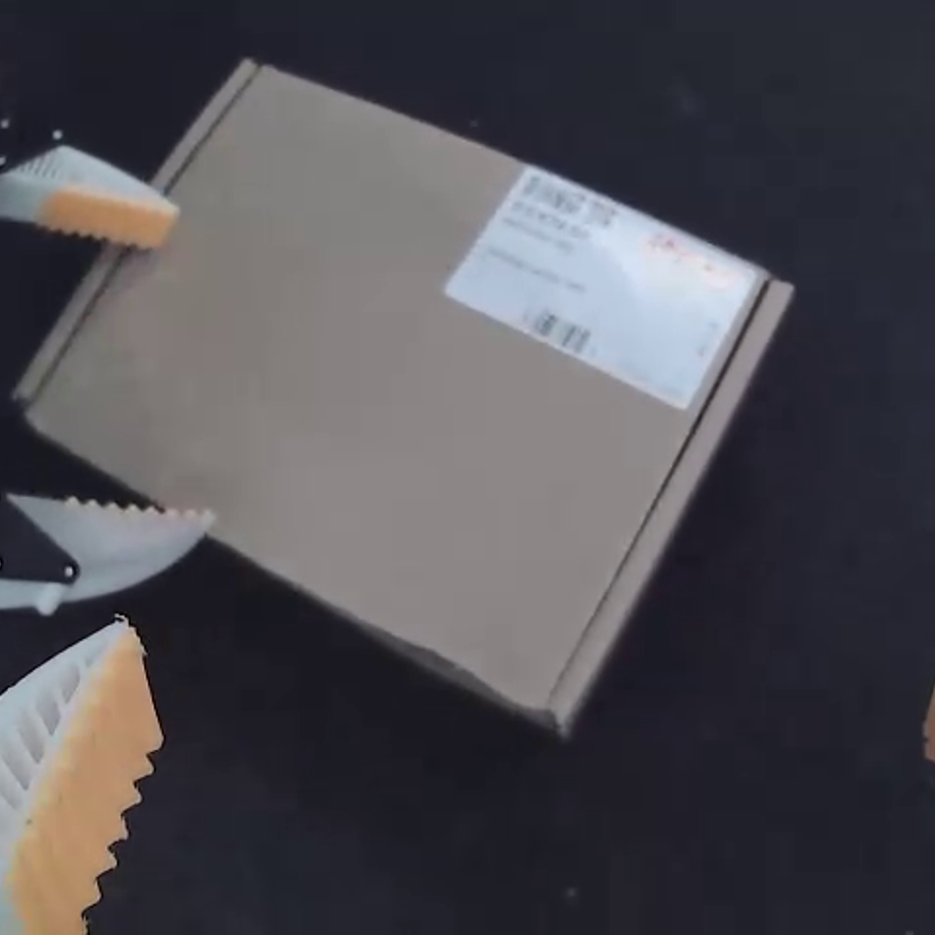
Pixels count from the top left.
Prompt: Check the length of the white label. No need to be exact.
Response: 68 mm

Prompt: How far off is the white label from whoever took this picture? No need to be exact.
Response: 270 mm

